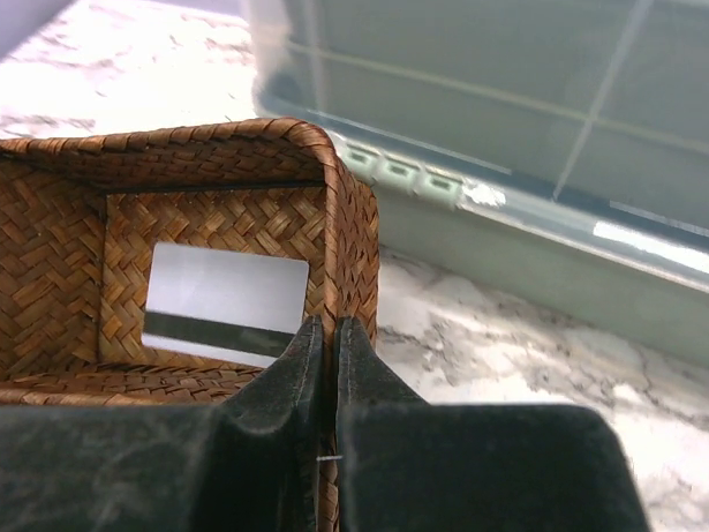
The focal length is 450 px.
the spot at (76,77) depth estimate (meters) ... 0.442
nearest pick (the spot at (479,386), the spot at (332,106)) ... spot at (332,106)
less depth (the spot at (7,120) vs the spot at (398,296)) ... spot at (398,296)
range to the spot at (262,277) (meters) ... 0.223
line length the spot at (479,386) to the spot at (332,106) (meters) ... 0.173
